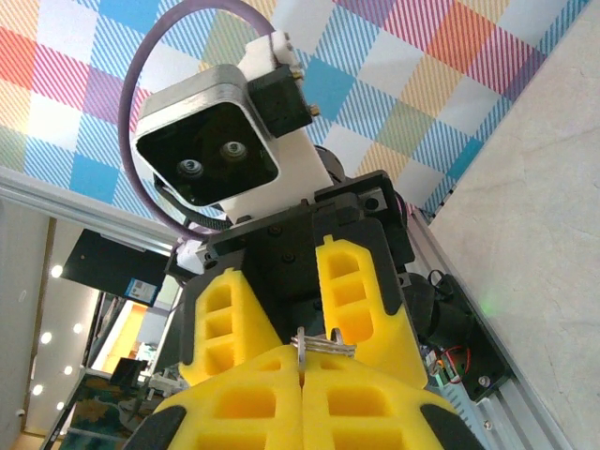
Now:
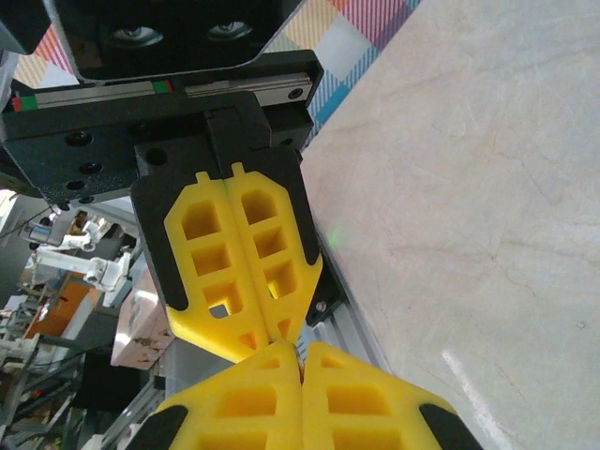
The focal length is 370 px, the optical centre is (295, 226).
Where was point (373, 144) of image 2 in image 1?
[521, 205]
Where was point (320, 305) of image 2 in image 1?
[482, 379]
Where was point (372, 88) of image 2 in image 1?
[510, 144]
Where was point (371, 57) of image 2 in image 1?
[503, 109]
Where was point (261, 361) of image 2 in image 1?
on the gripper
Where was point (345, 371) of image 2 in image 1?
on the gripper
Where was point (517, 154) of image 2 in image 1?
out of view
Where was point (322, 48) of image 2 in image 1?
[449, 109]
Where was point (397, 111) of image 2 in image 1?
[545, 168]
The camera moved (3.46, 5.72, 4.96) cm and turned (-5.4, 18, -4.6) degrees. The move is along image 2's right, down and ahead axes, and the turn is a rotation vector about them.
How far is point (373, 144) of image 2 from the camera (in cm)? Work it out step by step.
Same point in image 1: (521, 205)
Lens distortion: small
With the camera's turn undone = (521, 205) rotated by (5.4, -18, 4.6) degrees = (386, 186)
Parallax in y = 186 − 144 = 42 px
Pixels from centre = 186 − 226 = -40 px
Depth = (focal length × move down − pixels from centre × move ahead) / parallax = (370 × 5.72 − (-40) × 4.96) / 42 = (2116.4 − (-198.4)) / 42 = 2314.8 / 42 = 55.1 cm
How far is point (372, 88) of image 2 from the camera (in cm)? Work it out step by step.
Same point in image 1: (510, 144)
Lens distortion: small
With the camera's turn undone = (510, 144) rotated by (5.4, -18, 4.6) degrees = (384, 130)
Parallax in y = 130 − 88 = 42 px
Pixels from centre = 130 − 226 = -96 px
Depth = (focal length × move down − pixels from centre × move ahead) / parallax = (370 × 5.72 − (-96) × 4.96) / 42 = (2116.4 − (-476.16)) / 42 = 2592.56 / 42 = 61.7 cm
